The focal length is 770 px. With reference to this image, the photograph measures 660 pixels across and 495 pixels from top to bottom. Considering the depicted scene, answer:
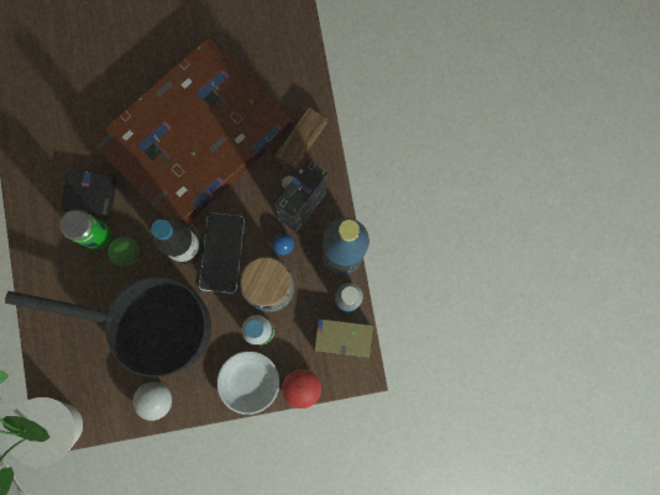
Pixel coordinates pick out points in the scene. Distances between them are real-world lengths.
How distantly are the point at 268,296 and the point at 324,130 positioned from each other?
14.57 inches

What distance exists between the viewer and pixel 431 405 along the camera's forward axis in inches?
92.48

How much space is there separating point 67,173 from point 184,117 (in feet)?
0.782

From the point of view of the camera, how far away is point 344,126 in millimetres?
2458

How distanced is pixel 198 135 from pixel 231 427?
1.174m

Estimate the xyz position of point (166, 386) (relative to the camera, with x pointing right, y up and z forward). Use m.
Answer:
(-0.290, -0.247, 1.384)

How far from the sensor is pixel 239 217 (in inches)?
57.06

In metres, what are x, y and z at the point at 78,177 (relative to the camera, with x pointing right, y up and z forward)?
(-0.461, 0.129, 1.433)

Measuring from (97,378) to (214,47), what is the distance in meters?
0.644

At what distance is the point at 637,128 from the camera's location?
2.475 m

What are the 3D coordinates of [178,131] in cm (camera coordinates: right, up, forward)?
(-27.7, 21.3, 142.4)

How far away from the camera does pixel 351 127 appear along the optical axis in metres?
2.458

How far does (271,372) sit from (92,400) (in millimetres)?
325

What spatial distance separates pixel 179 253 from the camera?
1.314 metres

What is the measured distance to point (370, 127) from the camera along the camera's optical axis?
96.81 inches

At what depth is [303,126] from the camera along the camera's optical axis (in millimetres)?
1445

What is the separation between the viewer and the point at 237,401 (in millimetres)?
1404

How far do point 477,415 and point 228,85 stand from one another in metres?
1.375

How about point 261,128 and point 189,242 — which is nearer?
point 189,242
